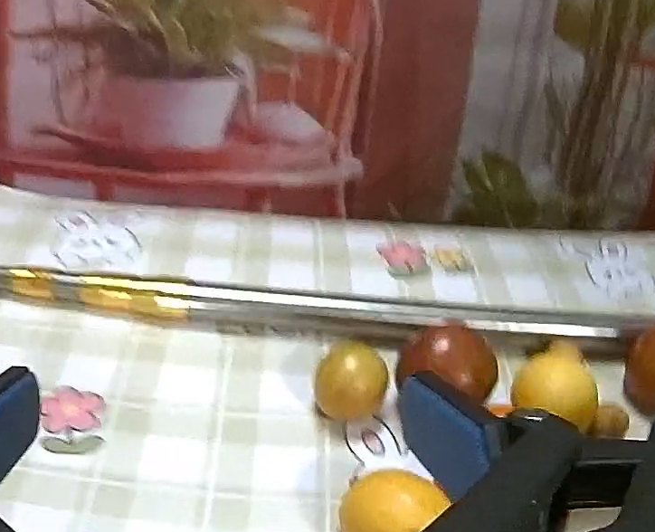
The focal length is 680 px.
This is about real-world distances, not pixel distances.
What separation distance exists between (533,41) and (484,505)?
67.9 centimetres

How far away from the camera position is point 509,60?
682 millimetres

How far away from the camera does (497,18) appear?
0.65m

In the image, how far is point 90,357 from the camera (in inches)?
16.21

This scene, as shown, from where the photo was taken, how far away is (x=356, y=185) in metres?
0.75

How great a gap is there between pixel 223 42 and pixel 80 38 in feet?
0.47

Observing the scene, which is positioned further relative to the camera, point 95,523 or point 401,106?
point 401,106

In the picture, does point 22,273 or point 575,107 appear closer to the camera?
point 22,273

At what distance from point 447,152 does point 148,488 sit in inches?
20.41

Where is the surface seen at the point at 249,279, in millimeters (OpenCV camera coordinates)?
(-57, 10, 499)

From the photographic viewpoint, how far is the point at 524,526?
7.7 centimetres

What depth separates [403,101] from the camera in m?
0.70

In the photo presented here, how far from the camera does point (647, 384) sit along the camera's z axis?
0.41 m

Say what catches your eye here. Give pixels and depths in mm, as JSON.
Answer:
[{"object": "long metal rod", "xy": [321, 309], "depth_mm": 446}, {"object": "checked tablecloth", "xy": [213, 477], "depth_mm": 354}, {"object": "small yellow fruit", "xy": [350, 379], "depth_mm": 380}, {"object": "lemon", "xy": [556, 386], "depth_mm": 378}, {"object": "orange", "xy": [389, 515], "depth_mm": 298}]

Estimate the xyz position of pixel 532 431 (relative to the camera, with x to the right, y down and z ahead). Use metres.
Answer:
(0.032, 0.025, 0.099)

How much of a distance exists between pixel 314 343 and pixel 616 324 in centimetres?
21.6

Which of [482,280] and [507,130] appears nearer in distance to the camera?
[482,280]

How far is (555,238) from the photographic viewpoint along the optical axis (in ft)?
1.94
